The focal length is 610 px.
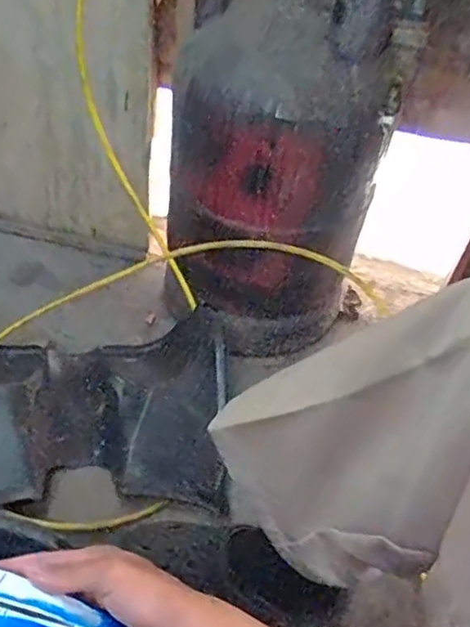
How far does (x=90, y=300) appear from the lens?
40.28 inches

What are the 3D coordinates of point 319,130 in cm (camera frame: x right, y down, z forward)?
(9.2, -20.4, 72.1)

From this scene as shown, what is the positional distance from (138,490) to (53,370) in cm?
23.0

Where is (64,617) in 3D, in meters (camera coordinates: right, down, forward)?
(-0.113, 0.203, 0.383)

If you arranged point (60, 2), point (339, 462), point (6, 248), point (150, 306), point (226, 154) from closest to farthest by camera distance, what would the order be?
1. point (339, 462)
2. point (226, 154)
3. point (60, 2)
4. point (150, 306)
5. point (6, 248)

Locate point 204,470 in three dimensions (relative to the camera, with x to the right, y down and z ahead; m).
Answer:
(-0.041, 0.206, 0.784)

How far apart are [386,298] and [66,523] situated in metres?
0.692

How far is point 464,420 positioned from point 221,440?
244 millimetres

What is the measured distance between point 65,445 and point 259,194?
41.6cm

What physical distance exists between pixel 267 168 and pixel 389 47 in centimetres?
17.6

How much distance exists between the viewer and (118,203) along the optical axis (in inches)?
42.09

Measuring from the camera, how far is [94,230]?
111.3 cm

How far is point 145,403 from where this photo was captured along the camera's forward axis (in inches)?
32.71

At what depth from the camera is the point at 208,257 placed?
34.79 inches

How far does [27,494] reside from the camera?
707 millimetres

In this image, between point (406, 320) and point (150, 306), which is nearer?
point (406, 320)

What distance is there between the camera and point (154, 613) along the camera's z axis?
15.11 inches

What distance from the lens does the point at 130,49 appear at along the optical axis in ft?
3.014

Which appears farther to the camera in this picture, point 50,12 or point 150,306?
point 150,306

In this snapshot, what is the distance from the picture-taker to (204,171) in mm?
823

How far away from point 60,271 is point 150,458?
17.88 inches

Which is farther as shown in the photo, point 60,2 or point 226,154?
point 60,2

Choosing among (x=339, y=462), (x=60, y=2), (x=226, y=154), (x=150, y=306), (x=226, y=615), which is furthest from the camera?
(x=150, y=306)
